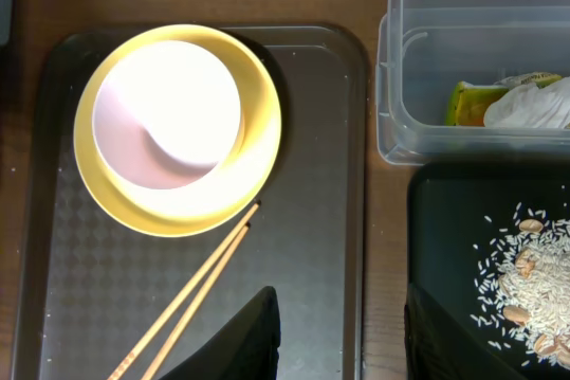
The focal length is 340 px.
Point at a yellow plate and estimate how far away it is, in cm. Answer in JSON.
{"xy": [243, 179], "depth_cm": 30.1}
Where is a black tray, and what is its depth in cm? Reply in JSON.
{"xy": [107, 273], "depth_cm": 30.9}
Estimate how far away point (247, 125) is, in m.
0.306
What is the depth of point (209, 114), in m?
0.310
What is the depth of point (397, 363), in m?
0.288
